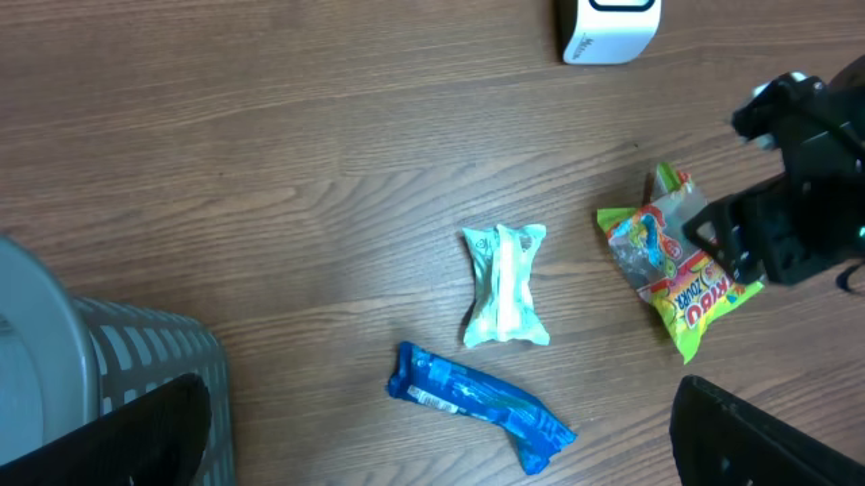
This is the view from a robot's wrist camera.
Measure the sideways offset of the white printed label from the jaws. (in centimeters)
left by 0.6
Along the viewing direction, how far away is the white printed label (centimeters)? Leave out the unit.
40.1
